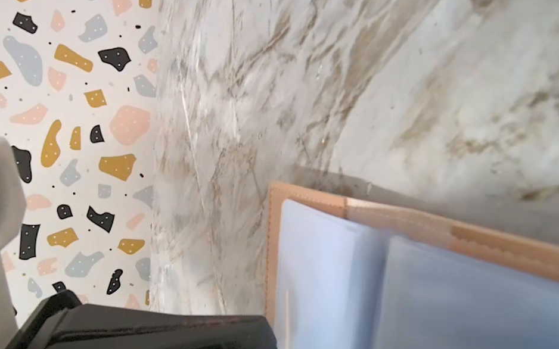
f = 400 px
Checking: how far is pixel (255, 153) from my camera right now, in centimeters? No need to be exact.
about 23 cm
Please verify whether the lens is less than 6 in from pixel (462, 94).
yes
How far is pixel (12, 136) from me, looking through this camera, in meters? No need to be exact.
about 0.60 m
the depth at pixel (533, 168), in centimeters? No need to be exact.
about 9 cm
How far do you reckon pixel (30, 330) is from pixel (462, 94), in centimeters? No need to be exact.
about 18 cm
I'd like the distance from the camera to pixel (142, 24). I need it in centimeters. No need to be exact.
about 65 cm
